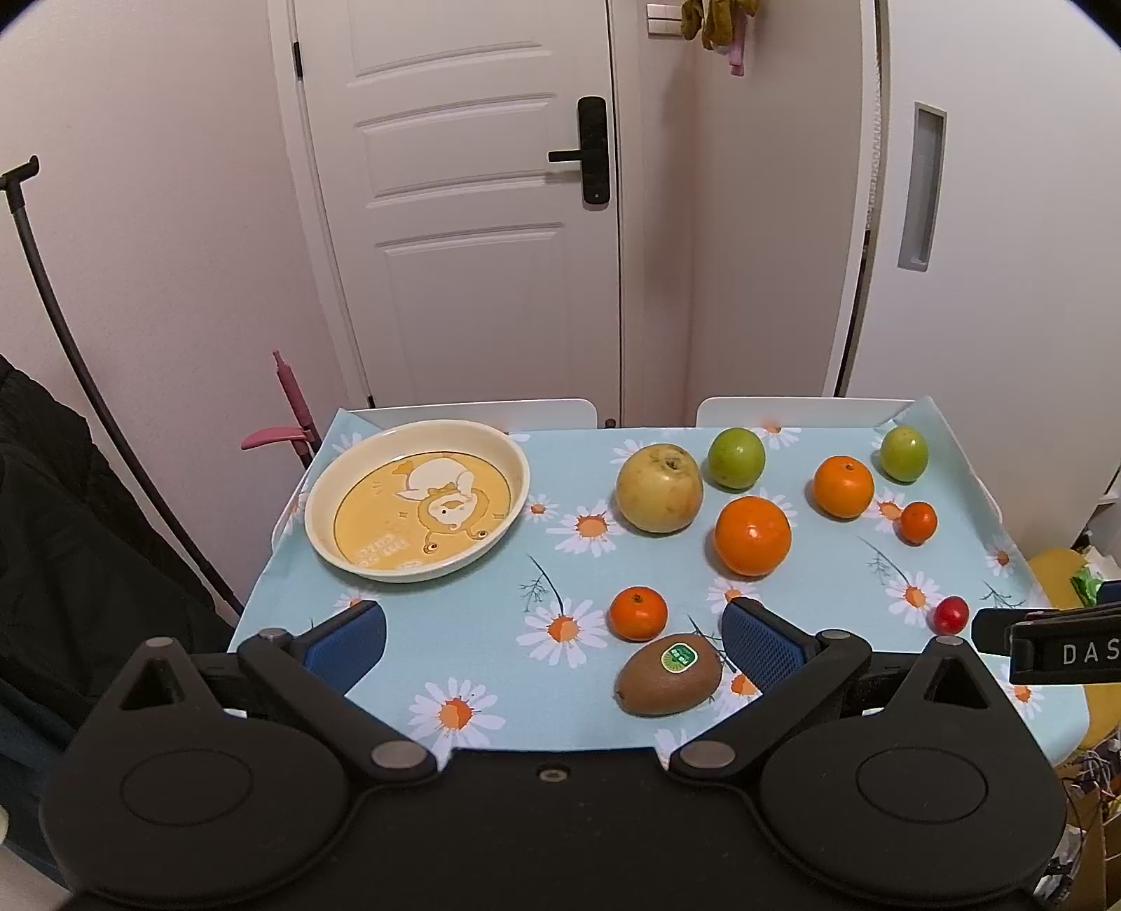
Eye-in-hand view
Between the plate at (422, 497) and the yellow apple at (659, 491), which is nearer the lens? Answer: yellow apple
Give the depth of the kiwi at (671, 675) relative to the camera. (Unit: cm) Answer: 28.6
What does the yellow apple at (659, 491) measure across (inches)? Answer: 2.7
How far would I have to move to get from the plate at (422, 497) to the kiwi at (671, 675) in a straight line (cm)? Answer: 27.9
